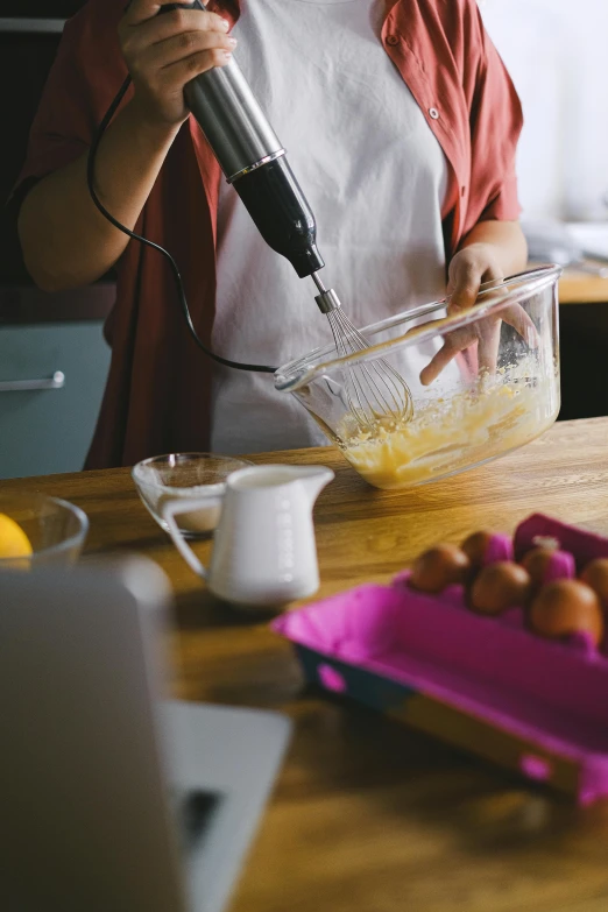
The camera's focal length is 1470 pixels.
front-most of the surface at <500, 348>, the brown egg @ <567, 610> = The brown egg @ <567, 610>.
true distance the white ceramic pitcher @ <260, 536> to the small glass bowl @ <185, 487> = 22.8 cm.
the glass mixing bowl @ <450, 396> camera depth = 118.5 cm.
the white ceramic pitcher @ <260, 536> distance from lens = 96.0 cm.
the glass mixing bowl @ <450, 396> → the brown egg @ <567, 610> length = 35.2 cm.
